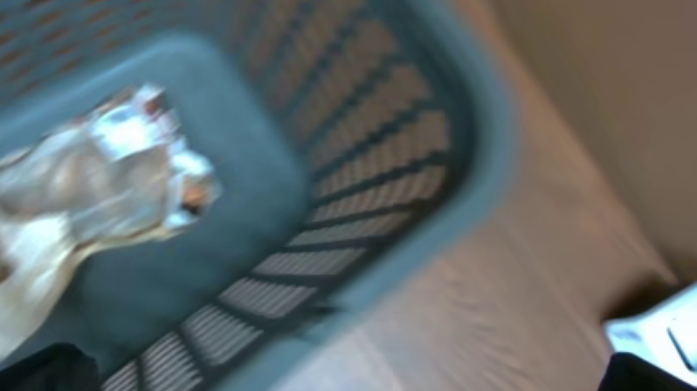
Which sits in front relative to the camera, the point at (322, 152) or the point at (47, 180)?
point at (47, 180)
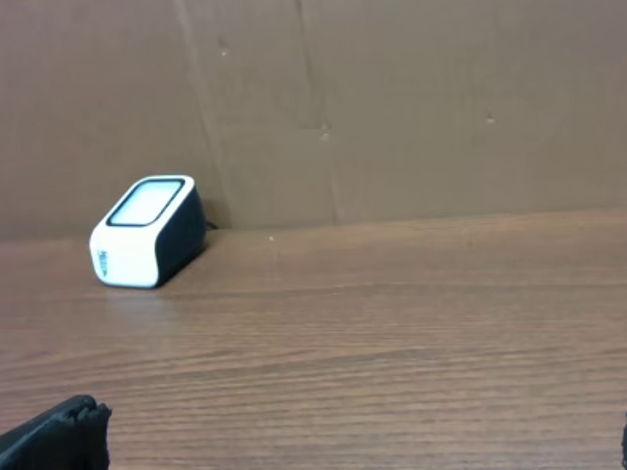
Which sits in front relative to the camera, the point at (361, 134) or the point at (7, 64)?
point at (361, 134)
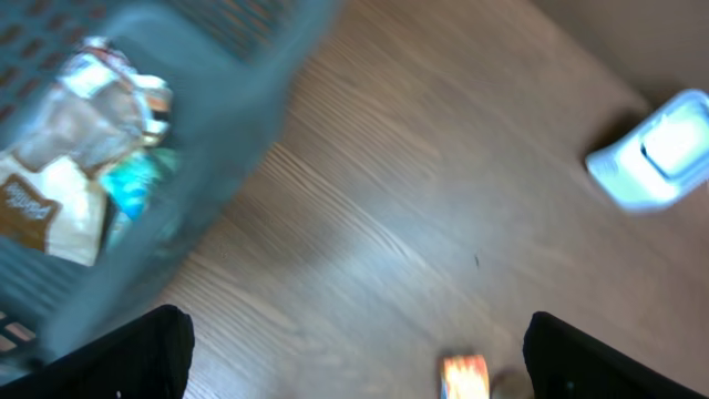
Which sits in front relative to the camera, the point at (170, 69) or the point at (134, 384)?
point at (134, 384)
